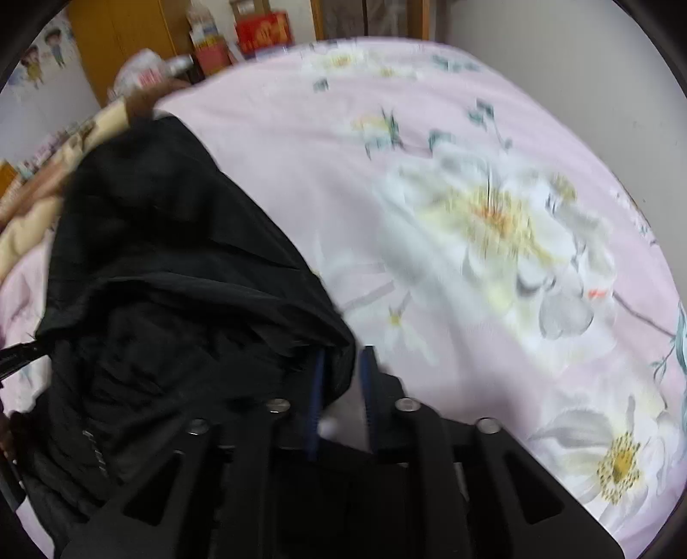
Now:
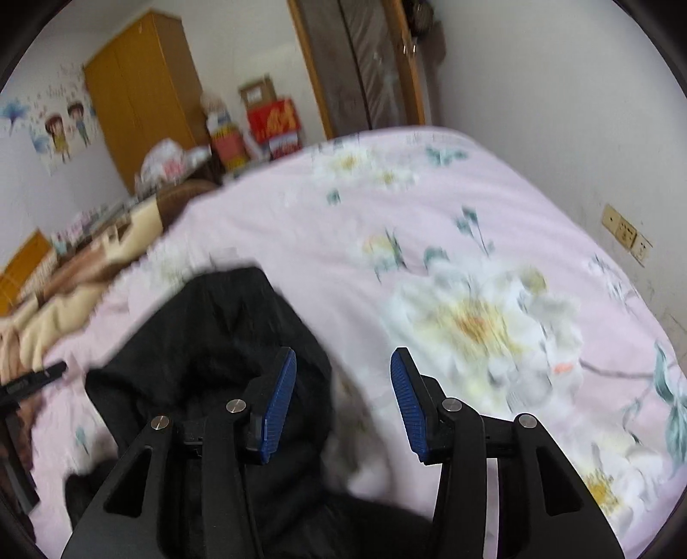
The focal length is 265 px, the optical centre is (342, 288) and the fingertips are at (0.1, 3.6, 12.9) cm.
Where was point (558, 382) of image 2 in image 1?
[594, 309]
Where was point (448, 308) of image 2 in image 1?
[460, 193]
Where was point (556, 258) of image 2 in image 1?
[584, 175]
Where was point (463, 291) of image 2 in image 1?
[478, 178]
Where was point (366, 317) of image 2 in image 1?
[358, 190]
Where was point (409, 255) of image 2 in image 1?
[409, 135]
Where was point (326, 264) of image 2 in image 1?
[306, 140]
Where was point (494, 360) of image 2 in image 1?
[523, 261]
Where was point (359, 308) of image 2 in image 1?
[348, 180]
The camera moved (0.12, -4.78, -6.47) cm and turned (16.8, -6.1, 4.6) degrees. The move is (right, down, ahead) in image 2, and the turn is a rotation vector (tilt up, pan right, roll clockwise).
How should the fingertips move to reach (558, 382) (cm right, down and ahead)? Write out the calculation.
In image 1: (594, 309)
Lens distortion: too large to triangulate
Depth by eye ≈ 15.4 cm
Right of the camera ≈ 17.9 cm
Down from the camera ≈ 7.8 cm
From the fingertips = (right, down, depth) - fingertips = (17.9, 7.8, 15.4) - (0.1, 3.6, 12.9) = (17.8, 4.2, 2.5) cm
Between the fingers? no
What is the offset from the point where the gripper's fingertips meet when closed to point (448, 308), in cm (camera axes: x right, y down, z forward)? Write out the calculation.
In image 1: (460, 193)
Lens distortion: too large to triangulate
Depth by eye ≈ 25.1 cm
Right of the camera ≈ 10.6 cm
Down from the camera ≈ 2.0 cm
From the fingertips = (right, down, depth) - fingertips = (10.6, 2.0, 25.1) - (0.1, 3.6, 12.9) = (10.5, -1.6, 12.2) cm
Between the fingers? no
